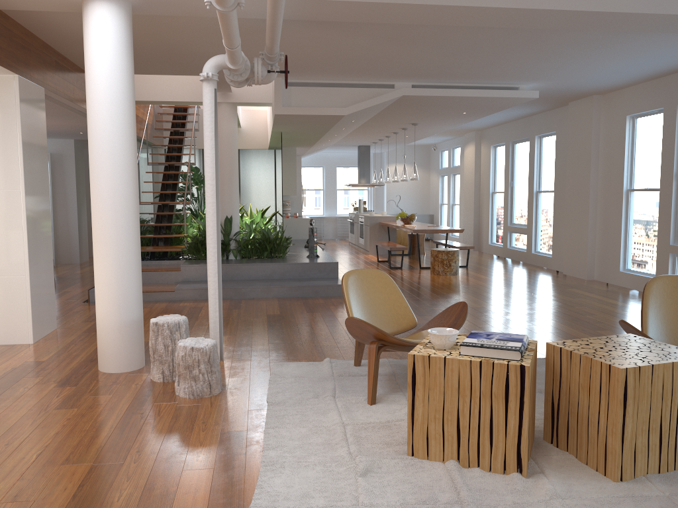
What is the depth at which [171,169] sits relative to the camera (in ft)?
33.5

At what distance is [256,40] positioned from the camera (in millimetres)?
5463

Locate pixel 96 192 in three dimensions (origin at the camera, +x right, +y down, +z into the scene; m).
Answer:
(-1.70, -0.43, 4.12)

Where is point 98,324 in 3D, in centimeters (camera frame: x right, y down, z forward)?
(-173, 51, 423)

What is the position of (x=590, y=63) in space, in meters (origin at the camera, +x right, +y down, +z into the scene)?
(2.77, -2.10, 6.48)

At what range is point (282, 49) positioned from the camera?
5785 millimetres

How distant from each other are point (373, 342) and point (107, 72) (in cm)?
257

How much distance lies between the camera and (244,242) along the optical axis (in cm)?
839

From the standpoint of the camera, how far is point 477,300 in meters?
7.08

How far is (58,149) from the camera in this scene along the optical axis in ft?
36.1

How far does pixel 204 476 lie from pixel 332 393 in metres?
1.18

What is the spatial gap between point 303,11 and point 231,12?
4.72 ft

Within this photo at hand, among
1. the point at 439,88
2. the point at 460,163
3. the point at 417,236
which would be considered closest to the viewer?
the point at 439,88

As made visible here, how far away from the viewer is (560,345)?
2910 mm

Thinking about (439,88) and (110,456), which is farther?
(439,88)

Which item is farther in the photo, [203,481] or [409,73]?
[409,73]

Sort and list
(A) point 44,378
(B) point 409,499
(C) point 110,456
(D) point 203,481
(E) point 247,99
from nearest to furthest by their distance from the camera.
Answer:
(B) point 409,499 → (D) point 203,481 → (C) point 110,456 → (A) point 44,378 → (E) point 247,99

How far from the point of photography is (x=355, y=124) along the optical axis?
968 centimetres

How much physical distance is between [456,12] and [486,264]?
22.7 feet

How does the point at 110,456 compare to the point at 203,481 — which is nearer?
the point at 203,481

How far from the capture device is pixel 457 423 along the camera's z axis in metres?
2.72

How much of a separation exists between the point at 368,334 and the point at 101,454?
5.30 ft

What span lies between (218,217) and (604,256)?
6.27 meters
